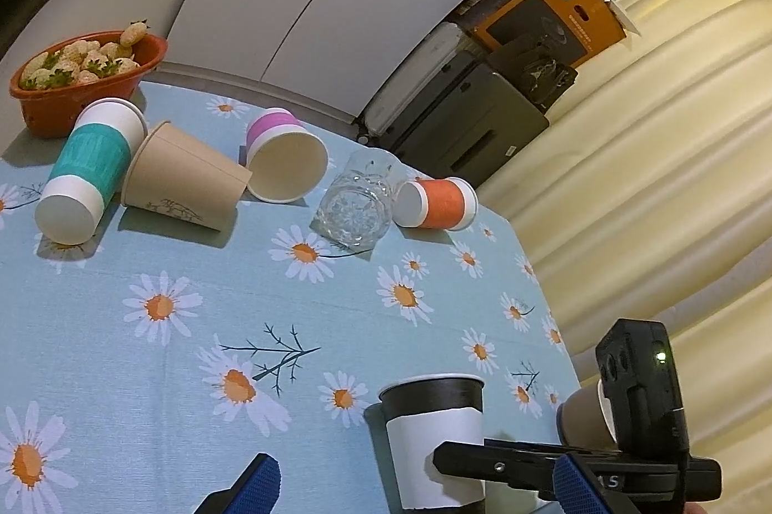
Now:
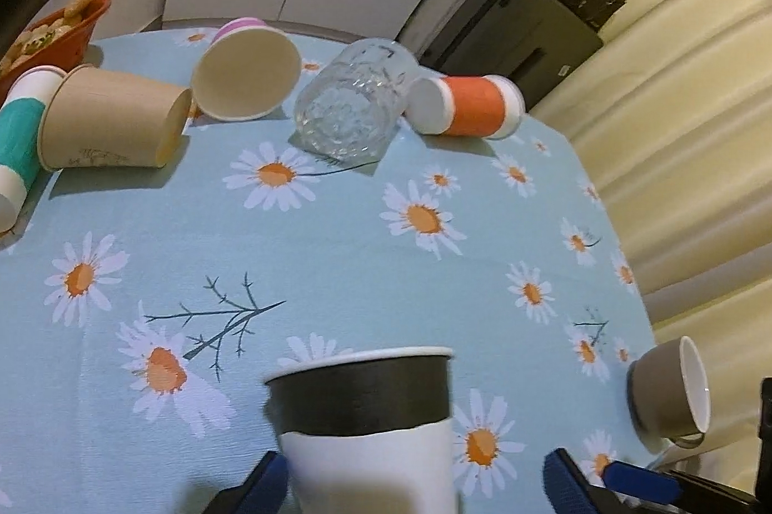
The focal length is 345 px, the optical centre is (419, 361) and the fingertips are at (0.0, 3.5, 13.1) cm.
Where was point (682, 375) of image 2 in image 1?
[600, 408]
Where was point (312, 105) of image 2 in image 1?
[332, 203]
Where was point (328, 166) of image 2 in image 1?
[339, 250]
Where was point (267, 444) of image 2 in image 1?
[312, 443]
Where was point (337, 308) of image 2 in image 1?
[354, 355]
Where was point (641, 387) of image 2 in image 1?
[568, 420]
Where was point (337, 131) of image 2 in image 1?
[347, 224]
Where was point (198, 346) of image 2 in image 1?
[263, 372]
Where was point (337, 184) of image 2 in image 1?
[346, 266]
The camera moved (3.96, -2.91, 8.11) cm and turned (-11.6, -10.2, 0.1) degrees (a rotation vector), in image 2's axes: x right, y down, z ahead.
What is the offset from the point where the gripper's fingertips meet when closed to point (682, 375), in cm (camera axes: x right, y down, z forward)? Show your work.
In image 1: (600, 408)
Lens distortion: too large to triangulate
Depth by eye: about 23.9 cm
Right of the camera: about 23.2 cm
Down from the camera: about 1.2 cm
From the fingertips = (right, down, depth) - fingertips = (23.2, 1.2, 23.9) - (0.0, 3.5, 13.1) = (23.2, -2.3, 10.8) cm
Between the fingers? no
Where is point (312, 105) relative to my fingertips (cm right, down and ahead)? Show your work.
In image 1: (332, 203)
Lens distortion: too large to triangulate
Depth by eye: about 16.3 cm
Right of the camera: about -6.7 cm
Down from the camera: about -16.0 cm
From the fingertips = (right, down, depth) - fingertips = (-6.7, -16.0, 16.3) - (0.0, 3.5, 13.1) = (-6.7, -19.5, 3.2) cm
Between the fingers? no
